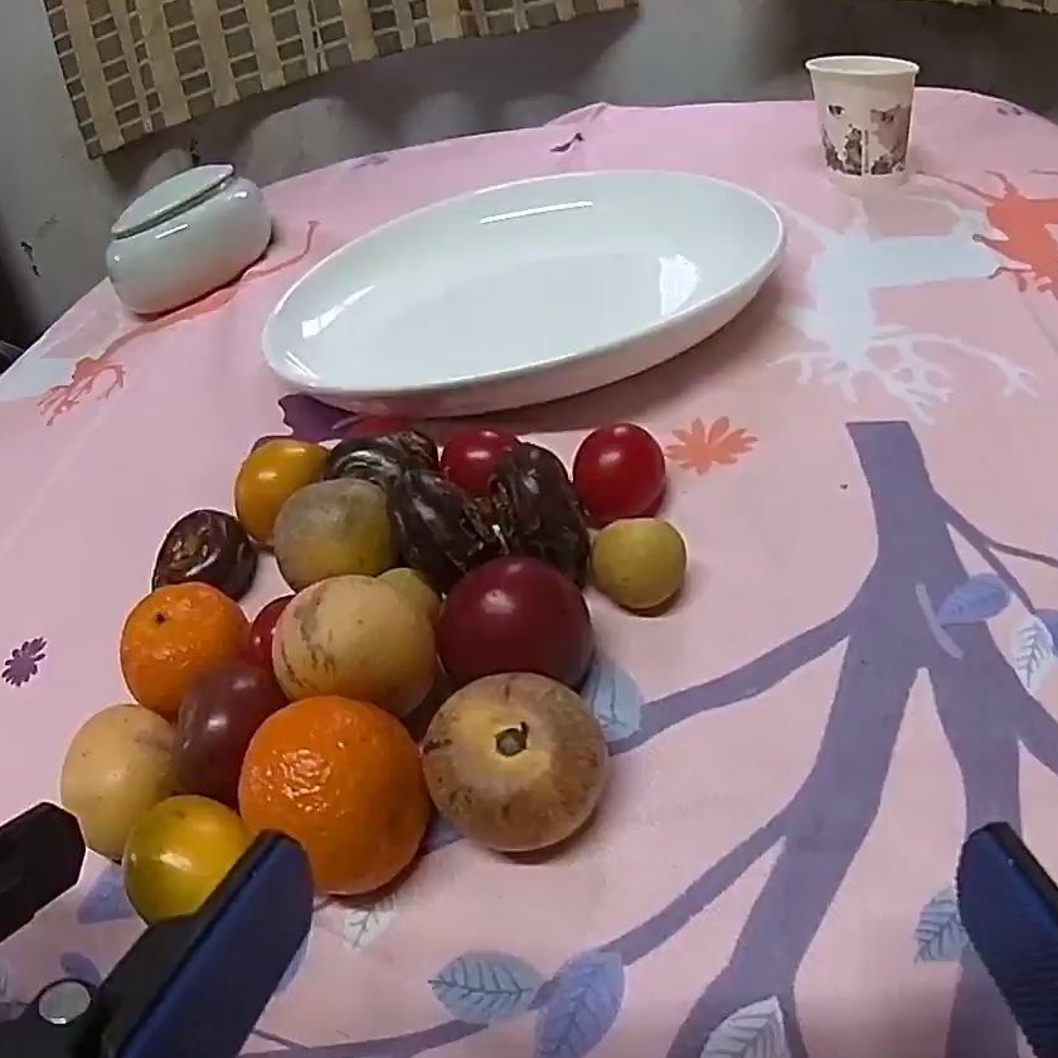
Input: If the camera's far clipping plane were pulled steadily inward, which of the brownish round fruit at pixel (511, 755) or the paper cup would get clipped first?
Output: the paper cup
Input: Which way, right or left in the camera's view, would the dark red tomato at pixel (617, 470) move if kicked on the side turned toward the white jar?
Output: right
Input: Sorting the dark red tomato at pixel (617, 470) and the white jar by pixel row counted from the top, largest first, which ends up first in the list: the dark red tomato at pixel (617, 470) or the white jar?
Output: the dark red tomato
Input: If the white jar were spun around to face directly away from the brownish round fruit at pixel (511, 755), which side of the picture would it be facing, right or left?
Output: left
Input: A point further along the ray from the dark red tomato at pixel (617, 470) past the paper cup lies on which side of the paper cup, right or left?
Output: right
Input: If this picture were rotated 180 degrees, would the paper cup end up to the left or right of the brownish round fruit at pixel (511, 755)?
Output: left
